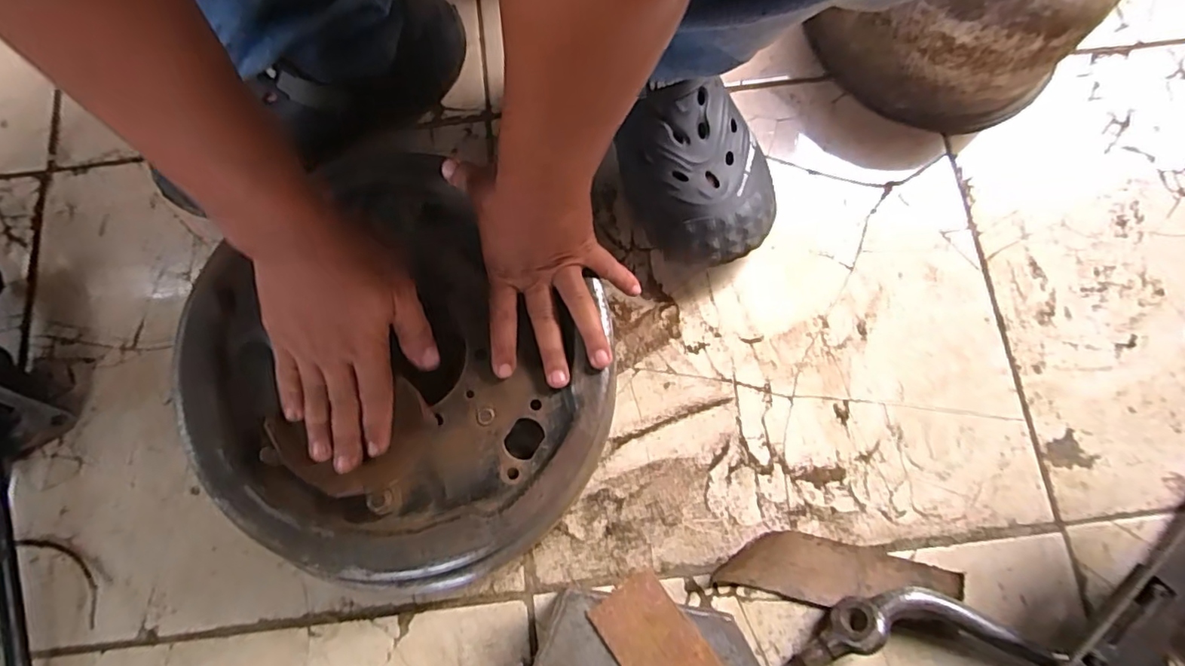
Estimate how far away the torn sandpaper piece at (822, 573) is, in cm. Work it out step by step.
Endpoints: (734, 555), (962, 599)
Real size: about 17.0 cm
Size in pixels = sqrt((962 - 734)^2 + (599 - 555)^2) = 232 px
Focal length: about 570 px
Distance = focal length * real size / size in pixels = 570 * 17.0 / 232 = 41.8 cm
